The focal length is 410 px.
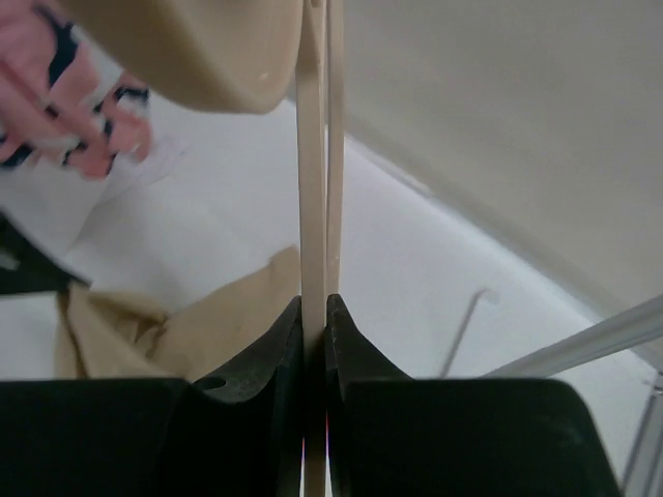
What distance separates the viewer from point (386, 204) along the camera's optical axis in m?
0.70

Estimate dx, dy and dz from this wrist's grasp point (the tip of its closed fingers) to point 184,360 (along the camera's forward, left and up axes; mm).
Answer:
(350, 177, -115)

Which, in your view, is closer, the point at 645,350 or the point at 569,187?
the point at 569,187

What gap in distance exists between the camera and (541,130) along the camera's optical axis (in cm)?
54.1

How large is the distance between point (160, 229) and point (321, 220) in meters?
0.57

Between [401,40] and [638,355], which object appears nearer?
[401,40]

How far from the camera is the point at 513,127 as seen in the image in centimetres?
56.5

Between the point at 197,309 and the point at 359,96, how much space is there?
44.9cm

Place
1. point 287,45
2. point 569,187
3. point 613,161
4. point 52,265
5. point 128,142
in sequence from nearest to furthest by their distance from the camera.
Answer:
point 287,45 → point 52,265 → point 128,142 → point 613,161 → point 569,187

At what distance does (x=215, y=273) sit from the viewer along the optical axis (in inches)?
23.72

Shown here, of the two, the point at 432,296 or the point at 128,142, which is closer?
the point at 128,142

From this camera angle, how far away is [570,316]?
659 millimetres

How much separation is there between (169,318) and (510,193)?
0.54m

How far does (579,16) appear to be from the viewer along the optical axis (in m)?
0.43

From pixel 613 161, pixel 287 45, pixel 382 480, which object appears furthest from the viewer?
pixel 613 161

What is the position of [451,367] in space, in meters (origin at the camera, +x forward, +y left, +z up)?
(0.581, -0.167, -0.165)

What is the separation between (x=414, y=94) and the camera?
638 millimetres

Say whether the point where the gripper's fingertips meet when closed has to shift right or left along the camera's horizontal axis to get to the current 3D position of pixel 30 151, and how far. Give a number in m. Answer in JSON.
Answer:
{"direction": "left", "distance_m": 0.253}

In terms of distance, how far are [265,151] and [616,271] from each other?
1.955 ft

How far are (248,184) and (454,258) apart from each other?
36.3cm

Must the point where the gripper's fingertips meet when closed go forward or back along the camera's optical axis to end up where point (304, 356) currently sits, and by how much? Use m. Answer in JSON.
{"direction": "back", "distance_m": 0.047}

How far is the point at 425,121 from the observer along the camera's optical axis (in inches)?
25.96

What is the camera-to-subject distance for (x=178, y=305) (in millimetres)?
573

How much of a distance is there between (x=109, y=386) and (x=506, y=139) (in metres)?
0.64

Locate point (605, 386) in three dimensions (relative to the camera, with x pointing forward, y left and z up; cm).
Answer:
(61.9, -41.6, -20.7)

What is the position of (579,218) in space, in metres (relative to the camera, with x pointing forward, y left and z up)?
(0.594, -0.360, 0.048)

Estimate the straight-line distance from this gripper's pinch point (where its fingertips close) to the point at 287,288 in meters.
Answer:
0.44
